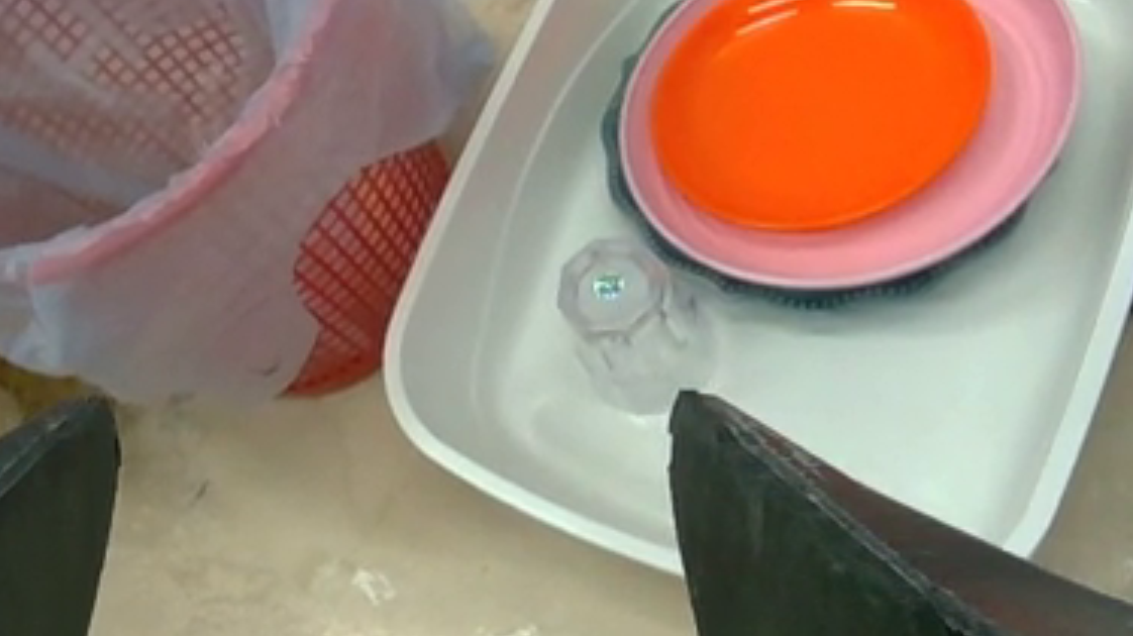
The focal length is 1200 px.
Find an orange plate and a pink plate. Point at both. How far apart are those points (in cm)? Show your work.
Orange plate: at (828, 92), depth ≈ 54.7 cm
Pink plate: at (1016, 146), depth ≈ 49.2 cm
Gap across the image ≈ 6.6 cm
Depth gap = 54.7 - 49.2 = 5.5 cm
Total distance = √(gap across the image² + depth gap²) = √(6.6² + 5.5²) = 8.6 cm
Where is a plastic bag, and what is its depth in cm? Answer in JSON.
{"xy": [101, 122], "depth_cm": 63.3}
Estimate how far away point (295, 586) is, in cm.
59.1
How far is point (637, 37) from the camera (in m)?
0.632
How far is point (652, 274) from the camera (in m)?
0.502
